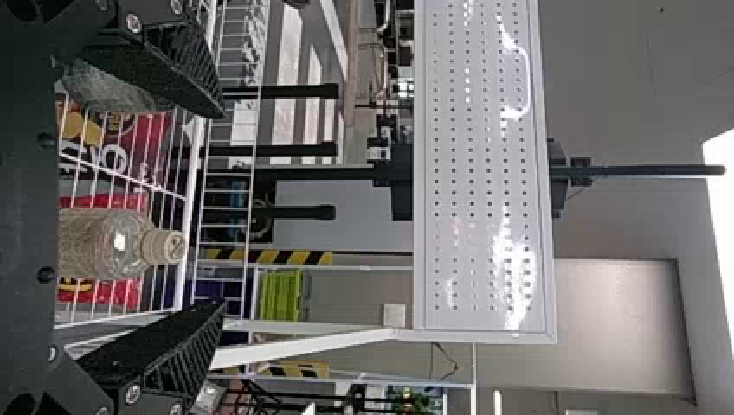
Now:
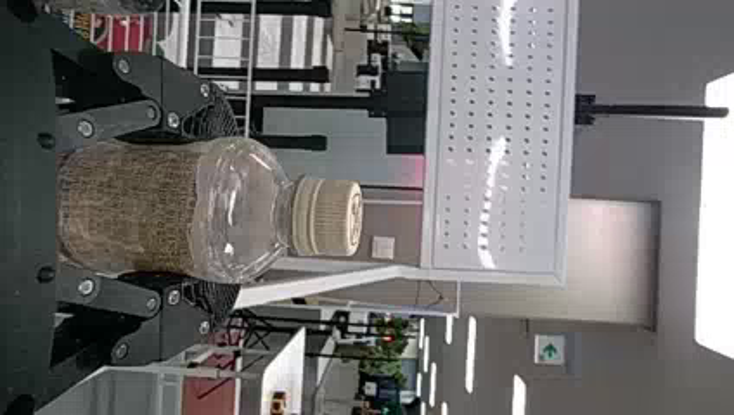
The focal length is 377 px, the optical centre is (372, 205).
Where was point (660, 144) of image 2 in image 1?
[667, 201]
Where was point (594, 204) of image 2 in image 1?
[608, 265]
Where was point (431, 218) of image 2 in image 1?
[421, 280]
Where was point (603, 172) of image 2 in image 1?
[614, 231]
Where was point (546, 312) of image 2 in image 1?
[570, 381]
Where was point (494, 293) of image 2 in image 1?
[512, 361]
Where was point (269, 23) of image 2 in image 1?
[284, 105]
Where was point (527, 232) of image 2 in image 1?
[515, 291]
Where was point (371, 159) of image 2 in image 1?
[378, 227]
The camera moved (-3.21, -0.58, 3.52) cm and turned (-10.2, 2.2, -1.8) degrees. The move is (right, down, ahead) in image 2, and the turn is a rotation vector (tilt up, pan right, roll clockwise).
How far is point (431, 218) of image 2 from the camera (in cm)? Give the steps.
In image 1: (421, 280)
Lens distortion: small
Without the rotation = (421, 280) rotated by (10.2, -2.2, 1.8) degrees = (404, 213)
Shift in x = 404 − 431 = -27 px
Pixels from centre = 404 − 372 = 32 px
Depth = (focal length × move right − pixels from centre × move ahead) ÷ shift = (377 × (-3.21) − 32 × 3.52) ÷ (-27) = (-1210.17 − 112.64) ÷ (-27) = -1322.81 ÷ (-27) = 49.0 cm
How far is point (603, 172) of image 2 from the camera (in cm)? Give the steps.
In image 1: (614, 231)
Lens distortion: small
Without the rotation = (614, 231) rotated by (10.2, -2.2, 1.8) degrees = (595, 171)
Shift in x = 595 − 603 = -8 px, too small to triangulate
Depth ≈ 257.2 cm
